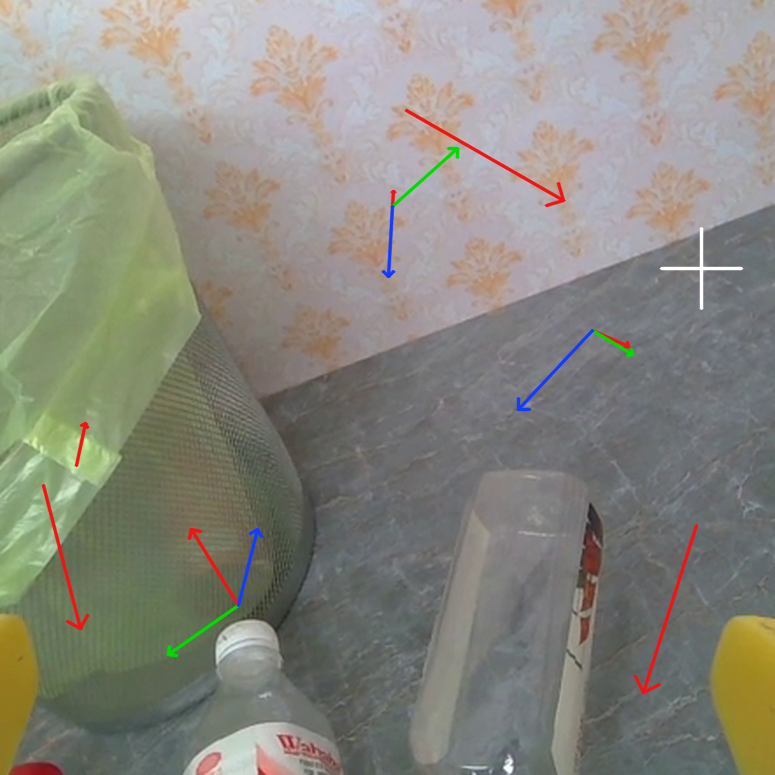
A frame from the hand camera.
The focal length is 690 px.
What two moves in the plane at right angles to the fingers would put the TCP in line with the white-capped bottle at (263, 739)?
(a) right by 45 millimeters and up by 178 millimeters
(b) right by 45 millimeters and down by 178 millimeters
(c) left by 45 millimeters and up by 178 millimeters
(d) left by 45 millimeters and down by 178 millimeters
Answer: (d) left by 45 millimeters and down by 178 millimeters
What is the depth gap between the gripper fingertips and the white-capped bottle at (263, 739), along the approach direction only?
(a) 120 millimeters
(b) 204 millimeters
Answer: (a) 120 millimeters
